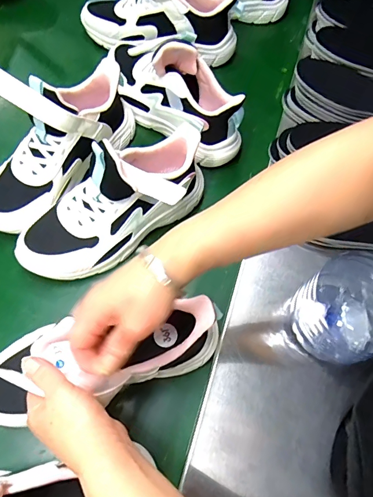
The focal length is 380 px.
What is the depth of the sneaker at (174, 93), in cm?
53.6
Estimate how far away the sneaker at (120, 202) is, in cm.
45.2
